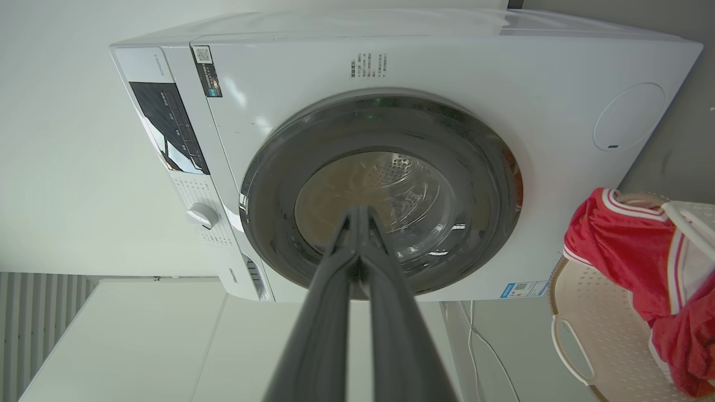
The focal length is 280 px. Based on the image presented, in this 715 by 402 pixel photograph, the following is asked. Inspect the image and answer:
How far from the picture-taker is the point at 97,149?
1.235 m

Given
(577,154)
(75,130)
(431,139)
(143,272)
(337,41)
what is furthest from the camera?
(143,272)

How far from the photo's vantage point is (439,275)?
600 millimetres

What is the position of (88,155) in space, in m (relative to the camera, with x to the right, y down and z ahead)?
(-1.237, -0.199, 1.252)

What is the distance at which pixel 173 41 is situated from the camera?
1.154 feet

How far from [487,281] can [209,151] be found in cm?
66.1

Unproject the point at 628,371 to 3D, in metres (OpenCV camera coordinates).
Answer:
(0.445, 0.281, 0.416)

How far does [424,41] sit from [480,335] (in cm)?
123.5

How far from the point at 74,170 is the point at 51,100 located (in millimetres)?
393

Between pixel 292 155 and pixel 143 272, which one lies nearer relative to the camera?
pixel 292 155

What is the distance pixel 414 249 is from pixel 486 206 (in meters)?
0.209

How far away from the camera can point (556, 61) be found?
359mm

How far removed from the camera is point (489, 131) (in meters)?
0.375

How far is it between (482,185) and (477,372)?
3.818ft

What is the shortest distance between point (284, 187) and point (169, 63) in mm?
228

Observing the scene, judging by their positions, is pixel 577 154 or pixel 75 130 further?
pixel 75 130

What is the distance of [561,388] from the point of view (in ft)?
2.271

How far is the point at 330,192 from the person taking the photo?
0.532 metres

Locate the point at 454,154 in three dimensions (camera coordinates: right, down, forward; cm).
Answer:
(14.9, -6.5, 40.7)

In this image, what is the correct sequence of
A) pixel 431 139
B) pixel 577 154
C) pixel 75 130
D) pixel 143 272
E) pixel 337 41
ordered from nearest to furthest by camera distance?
pixel 337 41 → pixel 431 139 → pixel 577 154 → pixel 75 130 → pixel 143 272

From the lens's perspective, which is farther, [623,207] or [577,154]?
[577,154]

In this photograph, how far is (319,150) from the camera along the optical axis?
40.4 cm

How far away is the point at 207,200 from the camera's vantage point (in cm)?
51.6
